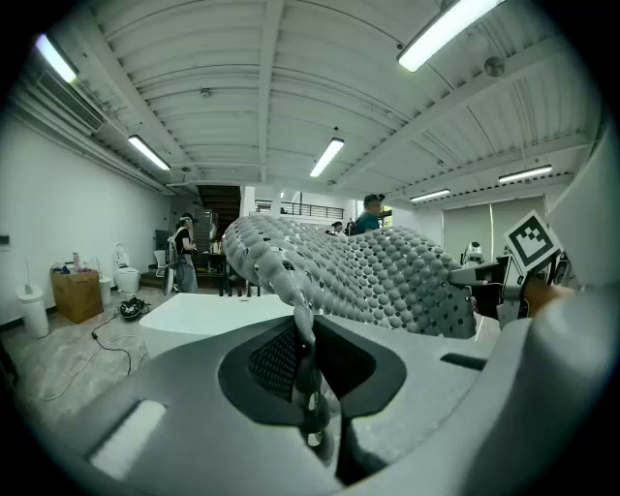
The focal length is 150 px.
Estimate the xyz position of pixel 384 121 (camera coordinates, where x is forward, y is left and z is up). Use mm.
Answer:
(1505, -1010, 1712)

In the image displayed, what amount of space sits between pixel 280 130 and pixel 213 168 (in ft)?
6.986

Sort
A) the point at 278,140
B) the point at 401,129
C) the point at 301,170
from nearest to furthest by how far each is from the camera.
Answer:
1. the point at 401,129
2. the point at 278,140
3. the point at 301,170

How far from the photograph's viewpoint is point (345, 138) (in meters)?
1.990

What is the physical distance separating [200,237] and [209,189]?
1461 millimetres

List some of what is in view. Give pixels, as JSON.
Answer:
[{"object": "mat", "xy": [368, 276]}]

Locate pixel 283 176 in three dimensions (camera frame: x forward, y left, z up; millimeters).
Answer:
(3566, 695, 1827)

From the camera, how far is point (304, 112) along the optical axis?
1.523 metres

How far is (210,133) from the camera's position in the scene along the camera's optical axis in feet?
5.646

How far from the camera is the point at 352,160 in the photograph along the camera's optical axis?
2.641 metres

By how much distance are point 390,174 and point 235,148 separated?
11.105ft

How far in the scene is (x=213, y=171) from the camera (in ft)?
9.966

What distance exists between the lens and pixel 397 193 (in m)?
3.904

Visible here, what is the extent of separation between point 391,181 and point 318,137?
7.910ft

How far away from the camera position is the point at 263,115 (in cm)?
137.0

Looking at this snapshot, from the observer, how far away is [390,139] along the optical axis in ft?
5.815

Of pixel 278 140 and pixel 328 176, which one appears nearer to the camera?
pixel 278 140

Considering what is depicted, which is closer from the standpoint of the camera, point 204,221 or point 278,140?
point 278,140
